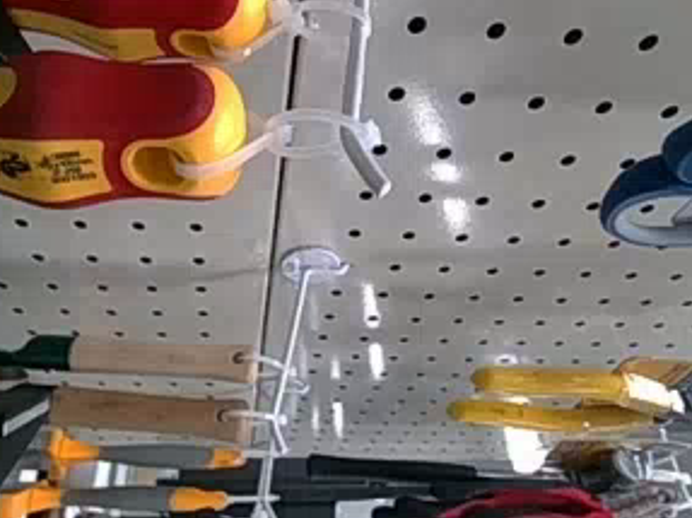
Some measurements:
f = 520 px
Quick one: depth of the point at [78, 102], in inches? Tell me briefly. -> 3.4 in or so.
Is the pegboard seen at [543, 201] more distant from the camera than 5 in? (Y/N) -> Y
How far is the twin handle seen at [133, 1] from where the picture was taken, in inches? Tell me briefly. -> I'd estimate 4.4 in.
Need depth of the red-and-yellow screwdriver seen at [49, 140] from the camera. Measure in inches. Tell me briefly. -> Maybe 3.4 in.
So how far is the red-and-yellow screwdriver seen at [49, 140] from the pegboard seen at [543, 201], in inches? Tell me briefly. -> Best guess: 9.3 in.
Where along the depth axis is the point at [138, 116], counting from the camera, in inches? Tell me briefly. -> The camera is 3.5 in from the point at [138, 116].
